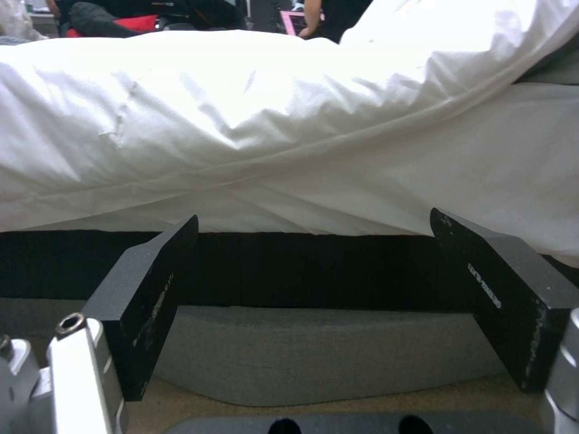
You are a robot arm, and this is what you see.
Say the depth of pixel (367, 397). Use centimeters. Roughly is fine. 71 cm.
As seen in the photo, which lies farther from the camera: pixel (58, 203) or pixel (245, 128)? Pixel (58, 203).
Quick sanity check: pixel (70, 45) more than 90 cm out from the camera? No.
